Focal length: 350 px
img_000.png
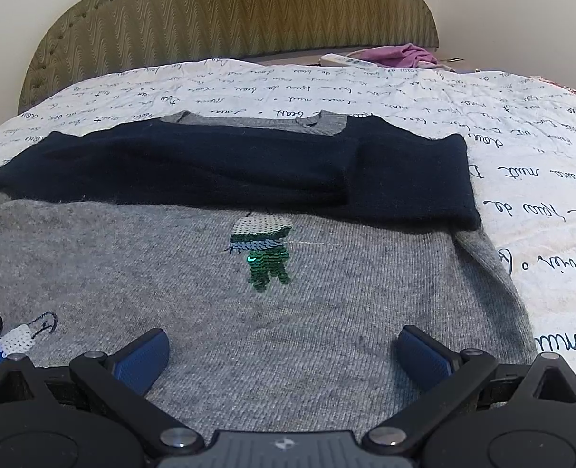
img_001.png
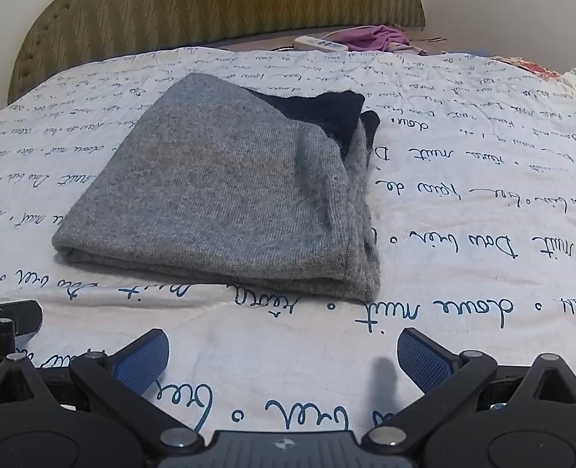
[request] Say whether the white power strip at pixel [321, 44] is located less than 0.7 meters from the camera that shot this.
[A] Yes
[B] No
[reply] [B] No
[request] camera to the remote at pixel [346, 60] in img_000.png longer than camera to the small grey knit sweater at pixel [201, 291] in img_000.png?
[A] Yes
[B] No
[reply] [A] Yes
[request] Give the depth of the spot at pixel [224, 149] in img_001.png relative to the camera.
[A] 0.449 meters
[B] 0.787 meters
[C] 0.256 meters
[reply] [C] 0.256 meters
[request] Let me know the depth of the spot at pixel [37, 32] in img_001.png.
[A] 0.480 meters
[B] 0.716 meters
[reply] [B] 0.716 meters
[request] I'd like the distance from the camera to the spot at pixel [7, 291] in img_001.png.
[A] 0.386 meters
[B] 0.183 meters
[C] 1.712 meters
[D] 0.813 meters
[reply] [B] 0.183 meters
